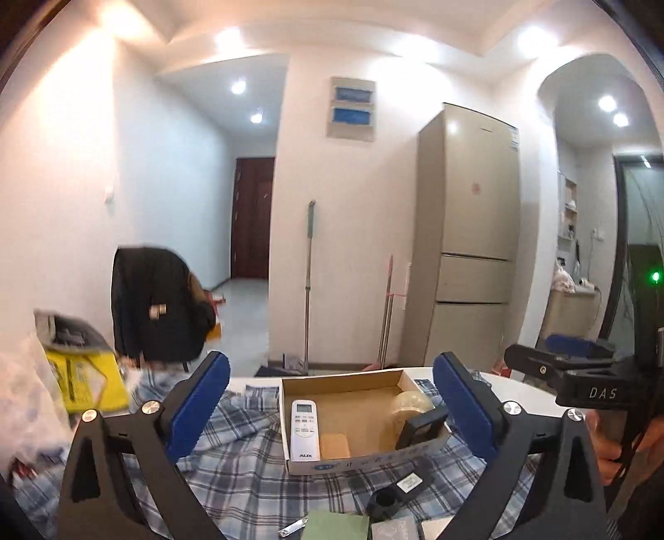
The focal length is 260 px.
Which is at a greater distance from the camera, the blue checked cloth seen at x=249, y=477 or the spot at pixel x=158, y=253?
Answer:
the spot at pixel x=158, y=253
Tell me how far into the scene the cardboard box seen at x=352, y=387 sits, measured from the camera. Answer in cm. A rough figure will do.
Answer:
45 centimetres
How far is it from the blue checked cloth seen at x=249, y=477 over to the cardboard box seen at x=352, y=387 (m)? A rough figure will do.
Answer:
0.26 metres
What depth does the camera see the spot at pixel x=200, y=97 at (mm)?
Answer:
2016 millimetres
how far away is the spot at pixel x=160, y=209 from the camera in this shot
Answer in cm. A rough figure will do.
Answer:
200 centimetres
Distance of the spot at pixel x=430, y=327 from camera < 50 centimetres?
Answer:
nope
